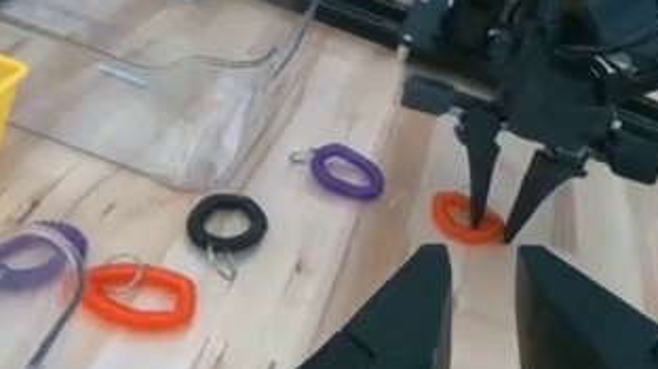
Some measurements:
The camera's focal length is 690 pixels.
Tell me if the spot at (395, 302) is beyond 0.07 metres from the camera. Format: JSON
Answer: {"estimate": true}
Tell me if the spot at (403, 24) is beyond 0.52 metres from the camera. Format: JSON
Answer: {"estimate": true}
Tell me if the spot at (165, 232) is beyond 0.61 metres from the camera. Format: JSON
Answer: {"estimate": false}
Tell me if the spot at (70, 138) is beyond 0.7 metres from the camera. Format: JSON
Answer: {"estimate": false}
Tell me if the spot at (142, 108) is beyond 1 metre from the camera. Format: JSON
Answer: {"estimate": false}
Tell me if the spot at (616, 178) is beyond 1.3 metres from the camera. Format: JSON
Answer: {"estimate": false}
